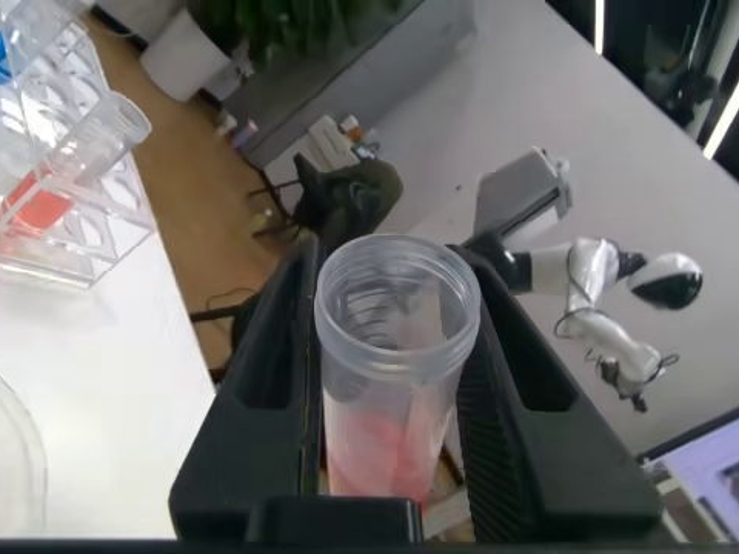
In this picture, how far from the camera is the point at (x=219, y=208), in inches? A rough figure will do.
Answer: approximately 98 inches
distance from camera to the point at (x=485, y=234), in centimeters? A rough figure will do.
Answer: approximately 186 centimeters
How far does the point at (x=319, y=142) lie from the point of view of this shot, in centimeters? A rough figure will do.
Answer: approximately 326 centimeters
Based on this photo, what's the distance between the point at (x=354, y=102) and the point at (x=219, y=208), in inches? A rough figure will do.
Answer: approximately 55 inches
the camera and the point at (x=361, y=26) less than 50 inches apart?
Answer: no
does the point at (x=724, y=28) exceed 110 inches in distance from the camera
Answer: yes
